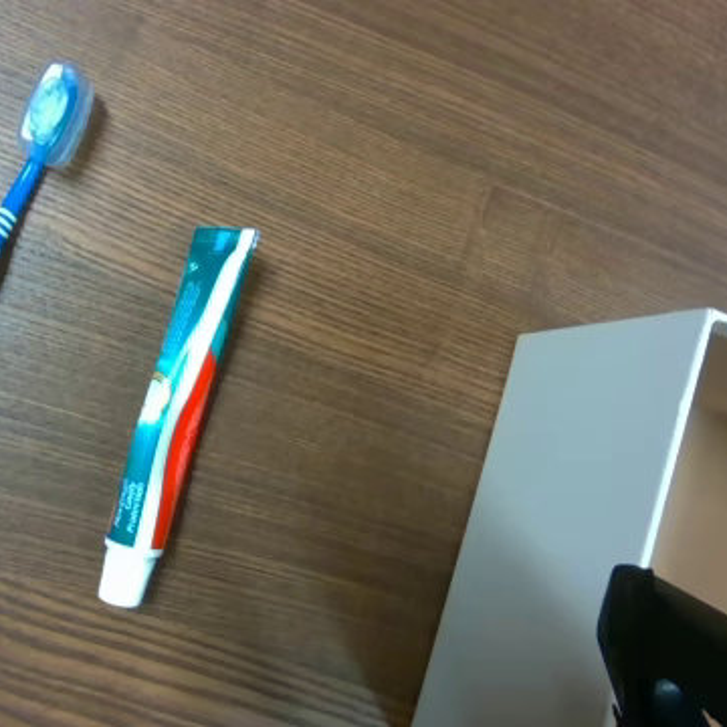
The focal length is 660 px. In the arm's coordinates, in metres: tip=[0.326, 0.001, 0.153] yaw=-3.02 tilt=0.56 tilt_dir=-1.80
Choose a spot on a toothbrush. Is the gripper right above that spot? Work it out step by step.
Toothbrush: at (57, 112)
Going straight down, the gripper lands at: (198, 477)
Offset right in the image: about -0.054 m
Offset up in the image: about 0.130 m
Image right, in the arm's axes = (cos(yaw), sin(yaw)) = (cos(-3.02), sin(-3.02)) = (-0.993, -0.121)
Image up, in the arm's axes = (-sin(yaw), cos(yaw)) = (0.121, -0.993)
Move = offset right * image right + offset up * image up = -0.054 * (-0.993, -0.121) + 0.130 * (0.121, -0.993) = (0.069, -0.123) m
New position = tip + move = (0.326, 0.001) + (0.069, -0.123) = (0.395, -0.122) m
Distance to move = sqrt(0.069^2 + (-0.123)^2) = 0.141 m
Lined up (within 0.02 m)? 0.141 >= 0.02, so no
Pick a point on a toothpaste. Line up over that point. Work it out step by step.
Toothpaste: at (170, 423)
Going straight down, the gripper lands at: (198, 477)
Offset right in the image: about -0.011 m
Offset up in the image: about 0.022 m
Image right, in the arm's axes = (cos(yaw), sin(yaw)) = (cos(-3.02), sin(-3.02)) = (-0.993, -0.121)
Image up, in the arm's axes = (-sin(yaw), cos(yaw)) = (0.121, -0.993)
Move = offset right * image right + offset up * image up = -0.011 * (-0.993, -0.121) + 0.022 * (0.121, -0.993) = (0.014, -0.021) m
New position = tip + move = (0.326, 0.001) + (0.014, -0.021) = (0.340, -0.020) m
Distance to move = sqrt(0.014^2 + (-0.021)^2) = 0.025 m
Lined up already (within 0.02 m)? 0.025 >= 0.02, so no
